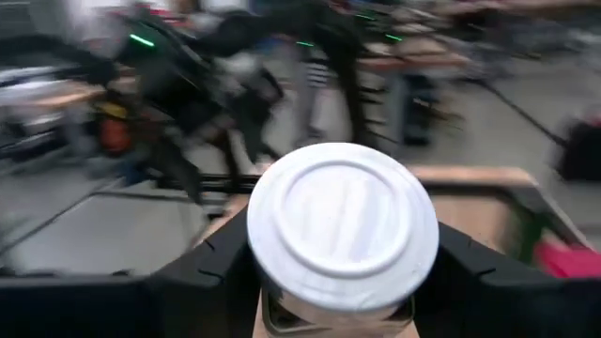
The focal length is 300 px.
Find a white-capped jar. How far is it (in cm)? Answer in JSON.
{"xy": [343, 224], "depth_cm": 7.2}
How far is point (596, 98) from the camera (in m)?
2.967
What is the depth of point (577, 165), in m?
1.848
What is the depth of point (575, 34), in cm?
387.1
